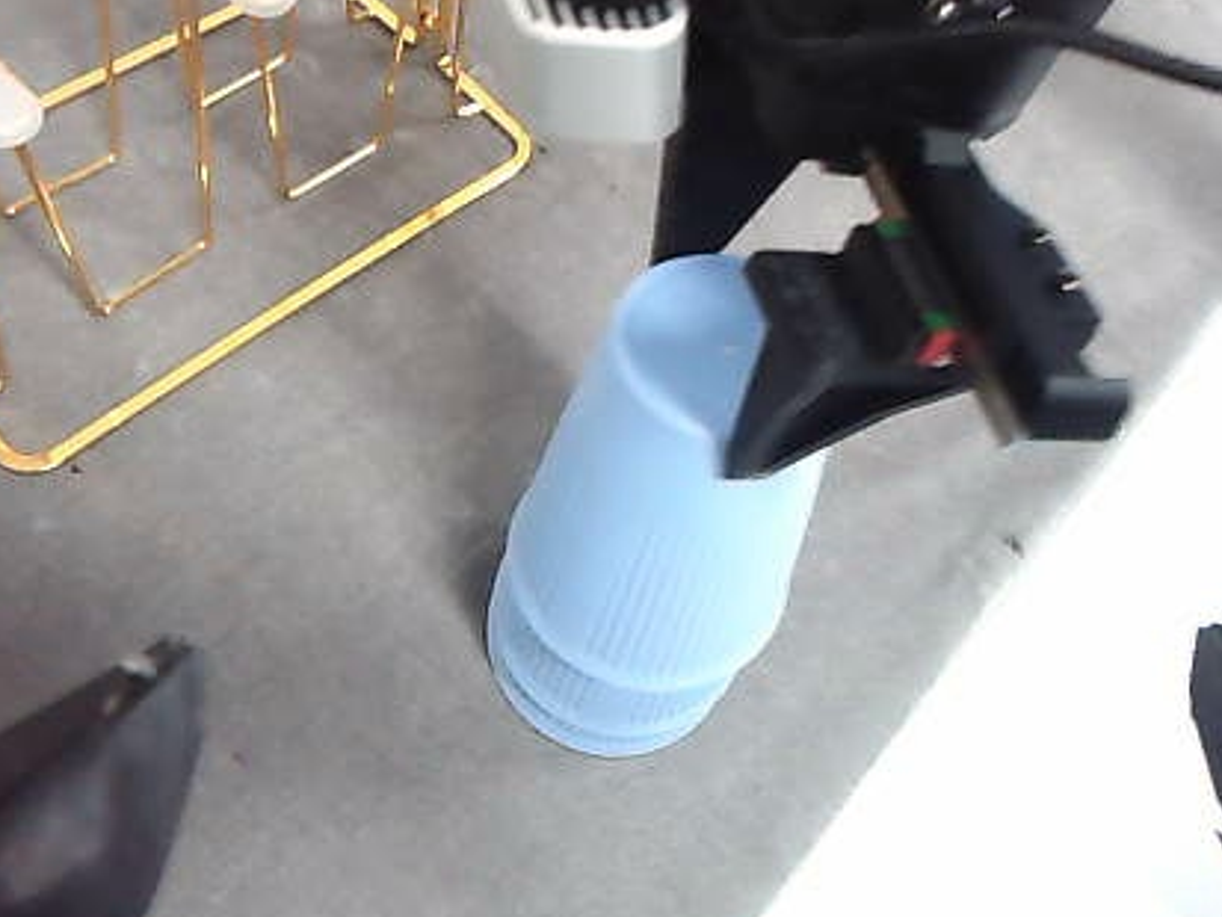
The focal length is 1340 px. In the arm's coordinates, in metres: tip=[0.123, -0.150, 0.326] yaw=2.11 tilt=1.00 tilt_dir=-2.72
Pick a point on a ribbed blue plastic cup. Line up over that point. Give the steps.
Ribbed blue plastic cup: pixel (640, 590)
Spot straight below the gripper: below the image
Gap right in the image ≈ 0.019 m
Gap up in the image ≈ 0.103 m
Image right, in the arm's axes = (cos(yaw), sin(yaw)) = (cos(2.11), sin(2.11)) = (-0.513, 0.858)
Image up, in the arm's axes = (-sin(yaw), cos(yaw)) = (-0.858, -0.513)
Move = gap right · image right + gap up · image up = 0.019 · (-0.513, 0.858) + 0.103 · (-0.858, -0.513) = (-0.098, -0.037) m
Goal = tip + move = (0.123, -0.150) + (-0.098, -0.037) = (0.025, -0.187) m
Length of the move = √((-0.098)² + (-0.037)²) = 0.105 m
Lined up to begin with (within 0.02 m)? 0.105 ≥ 0.02, so no
